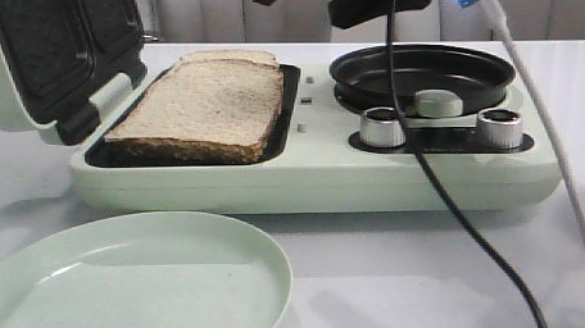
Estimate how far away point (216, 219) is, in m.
0.43
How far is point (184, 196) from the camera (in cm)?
42.6
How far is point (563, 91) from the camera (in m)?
0.77
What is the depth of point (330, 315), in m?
0.38
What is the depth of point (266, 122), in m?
0.46
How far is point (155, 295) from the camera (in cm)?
38.1
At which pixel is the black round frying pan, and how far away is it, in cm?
(397, 73), 64.0 cm
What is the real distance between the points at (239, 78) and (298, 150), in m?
0.11
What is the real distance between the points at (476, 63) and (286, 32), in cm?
128.7
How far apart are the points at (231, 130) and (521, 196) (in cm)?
20.8
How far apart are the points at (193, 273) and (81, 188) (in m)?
0.10
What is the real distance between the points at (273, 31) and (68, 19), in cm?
135.4
